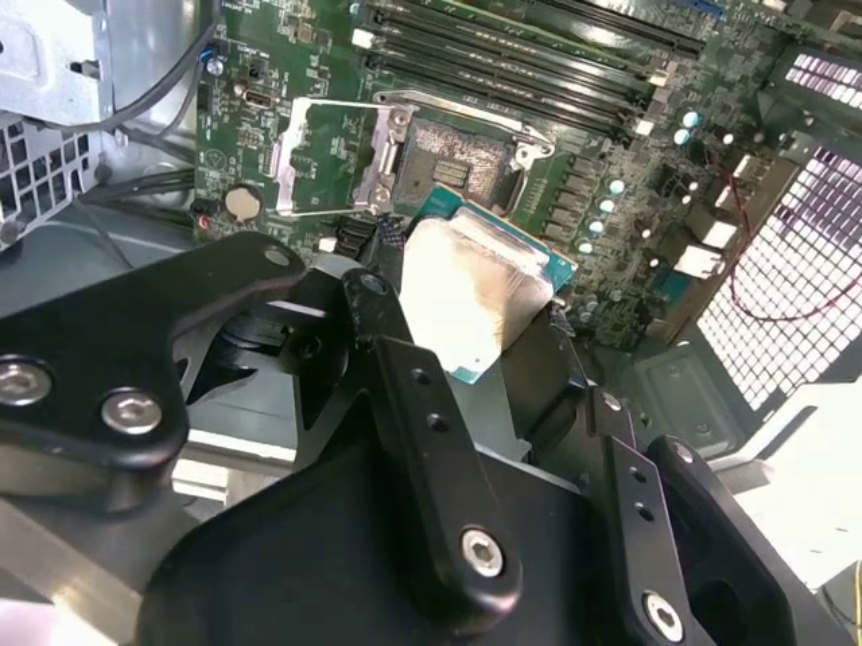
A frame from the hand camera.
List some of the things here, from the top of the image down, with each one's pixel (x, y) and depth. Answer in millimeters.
black cable: [116, 120], 228 mm
green computer motherboard: [595, 129], 288 mm
black cable: [140, 136], 311 mm
black cable: [166, 181], 323 mm
black cable: [108, 193], 319 mm
black cable: [181, 220], 341 mm

